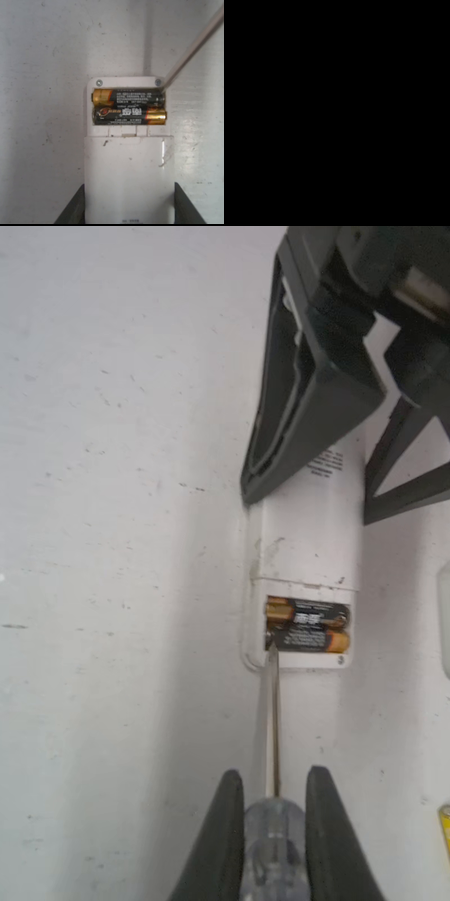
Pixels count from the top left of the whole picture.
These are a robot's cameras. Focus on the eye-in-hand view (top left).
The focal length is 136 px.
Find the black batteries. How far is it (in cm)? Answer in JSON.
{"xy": [128, 106], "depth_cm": 8.0}
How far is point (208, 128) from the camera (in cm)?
9.7
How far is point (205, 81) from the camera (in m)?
0.10
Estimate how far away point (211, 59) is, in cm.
9.6
